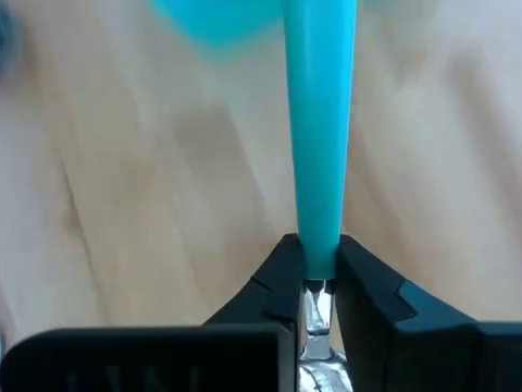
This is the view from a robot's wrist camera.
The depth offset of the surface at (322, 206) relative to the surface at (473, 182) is -8 centimetres.
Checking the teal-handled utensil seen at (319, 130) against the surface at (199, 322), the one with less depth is the teal-handled utensil seen at (319, 130).
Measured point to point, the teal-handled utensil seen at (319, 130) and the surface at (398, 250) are 11 centimetres apart.
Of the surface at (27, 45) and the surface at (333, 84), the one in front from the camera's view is the surface at (333, 84).
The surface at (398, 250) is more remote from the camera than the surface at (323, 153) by 9 centimetres.
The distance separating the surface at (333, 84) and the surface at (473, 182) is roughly 13 centimetres.
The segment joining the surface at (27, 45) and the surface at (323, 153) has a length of 18 centimetres.
